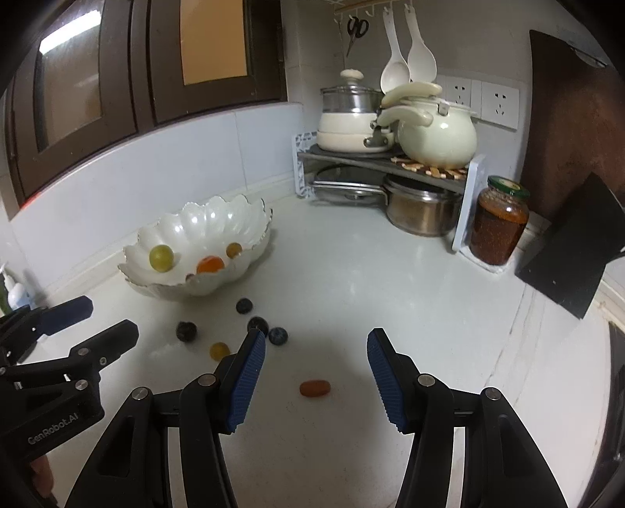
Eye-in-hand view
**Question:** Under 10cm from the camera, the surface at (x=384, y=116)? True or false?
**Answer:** false

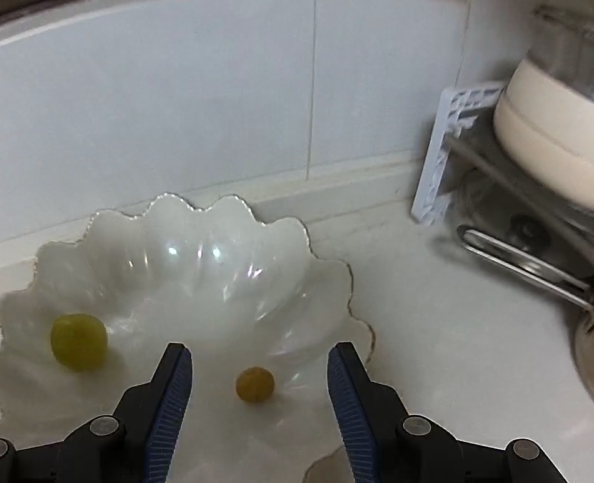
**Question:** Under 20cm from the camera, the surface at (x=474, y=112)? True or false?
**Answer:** false

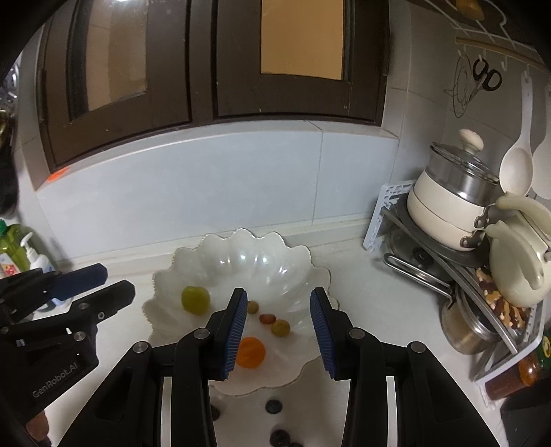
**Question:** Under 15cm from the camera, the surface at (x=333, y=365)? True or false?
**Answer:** true

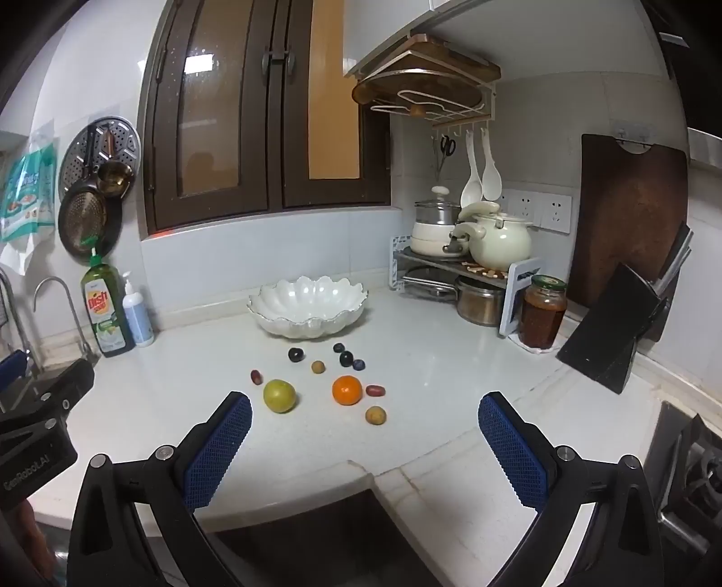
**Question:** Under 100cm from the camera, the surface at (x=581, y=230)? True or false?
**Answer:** true

